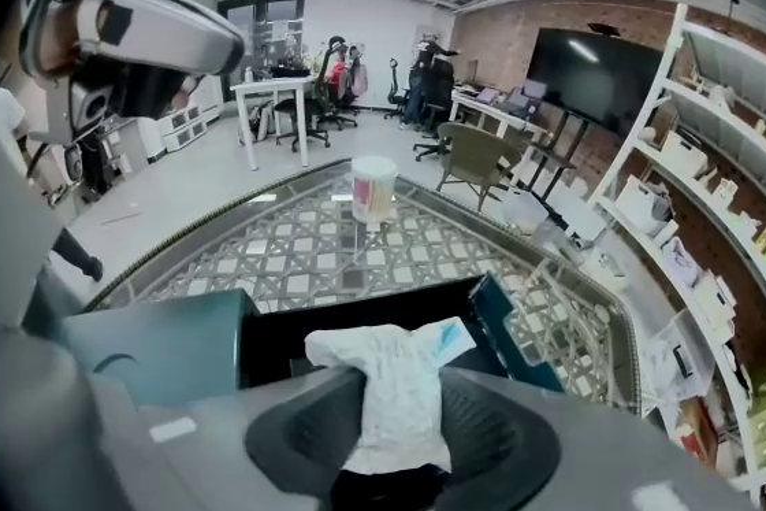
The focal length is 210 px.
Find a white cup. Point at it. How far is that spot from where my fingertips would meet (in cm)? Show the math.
Where the fingertips would meet: at (391, 363), depth ≈ 10.7 cm
White cup: at (371, 191), depth ≈ 23.2 cm
Forward = object depth − fingertip depth = 23.2 − 10.7 = 12.5 cm
Right of the fingertips ≈ -3.2 cm
Down from the fingertips ≈ -14.1 cm
Total distance = √(forward² + right² + down²) = √(12.5² + (-3.2)² + (-14.1)²) = 19.1 cm
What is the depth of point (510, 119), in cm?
158.8
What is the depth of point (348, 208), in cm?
30.2
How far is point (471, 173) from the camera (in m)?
1.114
